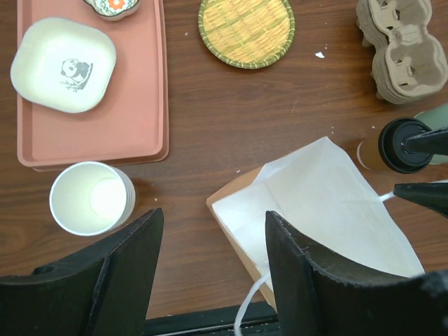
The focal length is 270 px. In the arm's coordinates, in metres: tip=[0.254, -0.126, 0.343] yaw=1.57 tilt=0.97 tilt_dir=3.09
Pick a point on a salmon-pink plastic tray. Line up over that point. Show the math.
Salmon-pink plastic tray: at (123, 131)
Where the gripper would land: (205, 209)
Offset right in the image ≈ -0.140 m
Offset up in the image ≈ 0.129 m
Image right, in the arm's axes = (cos(yaw), sin(yaw)) = (cos(1.57), sin(1.57)) = (0.001, 1.000)
Image up, in the arm's axes = (-sin(yaw), cos(yaw)) = (-1.000, 0.001)
Move = offset right * image right + offset up * image up = -0.140 * (0.001, 1.000) + 0.129 * (-1.000, 0.001) = (-0.129, -0.140) m
Goal = tip + move = (0.254, -0.126) + (-0.129, -0.140) = (0.125, -0.266) m
Distance to move = sqrt((-0.129)^2 + (-0.140)^2) = 0.190 m
Already lined up (within 0.02 m)? 0.190 >= 0.02, so no
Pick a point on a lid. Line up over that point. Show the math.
Lid: at (403, 161)
Where the gripper would land: (205, 209)
Offset right in the image ≈ 0.294 m
Offset up in the image ≈ 0.074 m
Image right, in the arm's axes = (cos(yaw), sin(yaw)) = (cos(1.57), sin(1.57)) = (0.001, 1.000)
Image up, in the arm's axes = (-sin(yaw), cos(yaw)) = (-1.000, 0.001)
Move = offset right * image right + offset up * image up = 0.294 * (0.001, 1.000) + 0.074 * (-1.000, 0.001) = (-0.074, 0.294) m
Goal = tip + move = (0.254, -0.126) + (-0.074, 0.294) = (0.180, 0.168) m
Distance to move = sqrt((-0.074)^2 + 0.294^2) = 0.303 m
Already lined up (within 0.02 m)? 0.303 >= 0.02, so no
